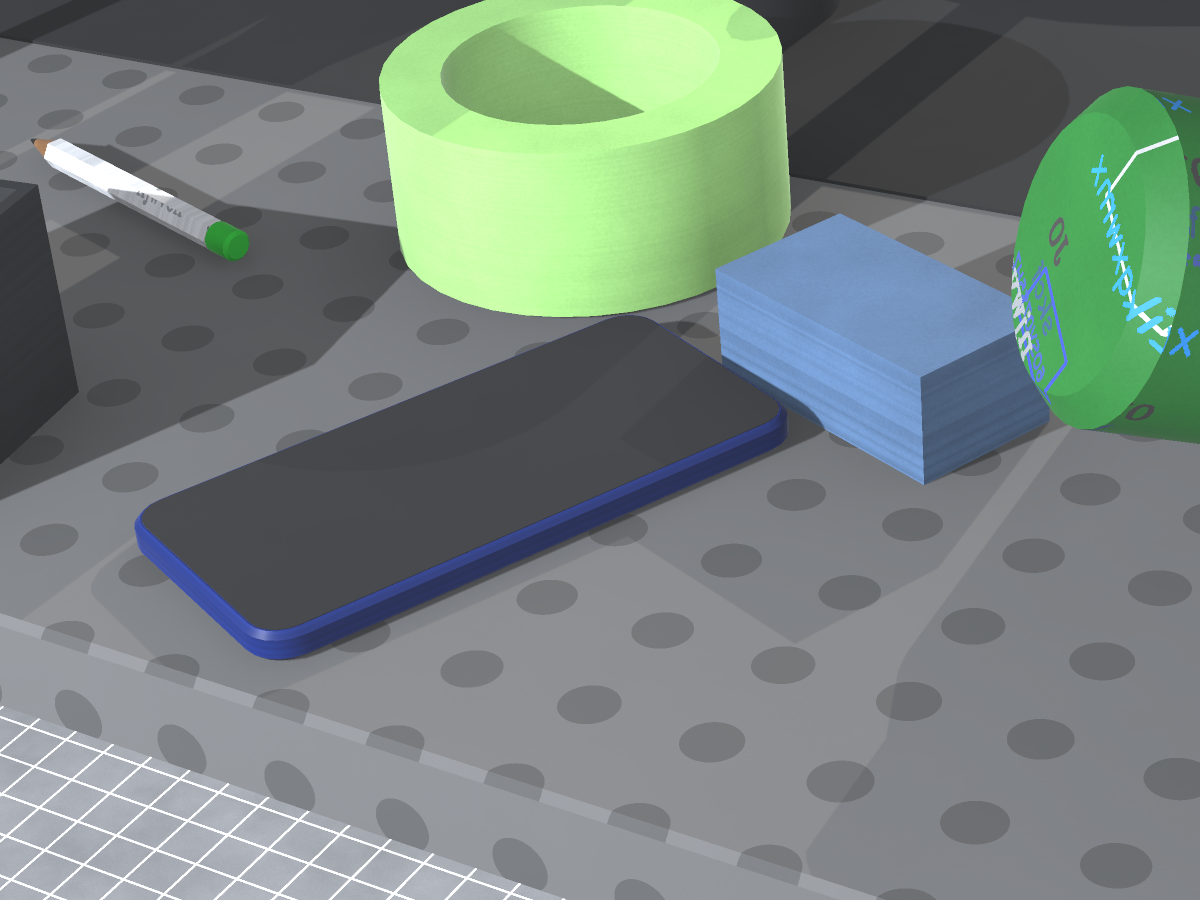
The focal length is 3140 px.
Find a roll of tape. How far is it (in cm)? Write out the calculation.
Position in the image: (587, 182)
Endpoints: (390, 166), (786, 144)
Span in the image = √((786 − 390)² + (166 − 144)²) = 397 px
True span ≈ 10.6 cm
Depth = focal length × true span ÷ span in the image = 3140 × 10.6 ÷ 397 = 83.8 cm
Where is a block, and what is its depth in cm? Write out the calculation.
Position in the image: (879, 346)
Endpoints: (735, 260), (1034, 428)
Span in the image = √((1034 − 735)² + (428 − 260)²) = 343 px
True span ≈ 8.6 cm
Depth = focal length × true span ÷ span in the image = 3140 × 8.6 ÷ 343 = 78.7 cm
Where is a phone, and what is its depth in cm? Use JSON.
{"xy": [455, 484], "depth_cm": 74.8}
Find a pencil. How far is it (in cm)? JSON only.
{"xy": [145, 198], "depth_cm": 89.5}
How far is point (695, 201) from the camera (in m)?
0.819
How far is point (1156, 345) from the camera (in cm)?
59.8
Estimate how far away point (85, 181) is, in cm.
91.7
